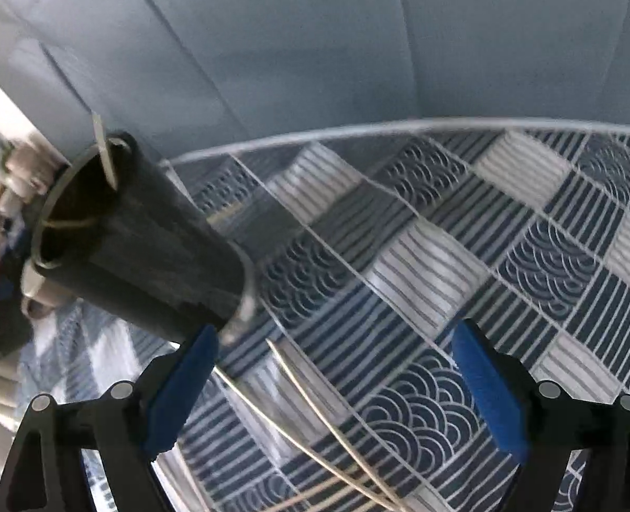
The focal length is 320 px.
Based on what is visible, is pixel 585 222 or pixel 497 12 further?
pixel 585 222

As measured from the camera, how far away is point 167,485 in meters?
0.214

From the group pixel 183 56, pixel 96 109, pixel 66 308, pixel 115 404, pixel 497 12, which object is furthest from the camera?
pixel 66 308

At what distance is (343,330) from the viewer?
0.239 meters

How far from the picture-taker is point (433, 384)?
199mm

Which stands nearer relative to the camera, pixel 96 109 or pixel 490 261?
pixel 490 261

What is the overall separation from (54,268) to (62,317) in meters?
0.326

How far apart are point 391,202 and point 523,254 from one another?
0.123 metres

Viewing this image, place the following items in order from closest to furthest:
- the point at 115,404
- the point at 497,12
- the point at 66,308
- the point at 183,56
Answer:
1. the point at 115,404
2. the point at 497,12
3. the point at 183,56
4. the point at 66,308

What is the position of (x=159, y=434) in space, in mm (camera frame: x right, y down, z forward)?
(-39, 45, 65)

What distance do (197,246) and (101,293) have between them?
0.074 metres

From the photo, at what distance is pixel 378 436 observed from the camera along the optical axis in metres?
0.195

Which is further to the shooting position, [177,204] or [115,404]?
[177,204]

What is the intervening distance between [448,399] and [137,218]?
22.4 centimetres

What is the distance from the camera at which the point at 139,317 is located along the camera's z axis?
19.6 cm

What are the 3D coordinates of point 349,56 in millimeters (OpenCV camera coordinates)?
(29, -173, 241)

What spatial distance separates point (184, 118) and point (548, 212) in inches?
15.66

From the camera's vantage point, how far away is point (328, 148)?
0.330 m

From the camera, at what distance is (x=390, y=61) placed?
23.9 centimetres

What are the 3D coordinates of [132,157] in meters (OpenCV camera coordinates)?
(-0.104, -0.054, 0.155)

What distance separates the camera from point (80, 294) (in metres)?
0.159

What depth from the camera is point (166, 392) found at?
7.5 centimetres

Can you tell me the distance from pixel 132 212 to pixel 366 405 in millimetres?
193
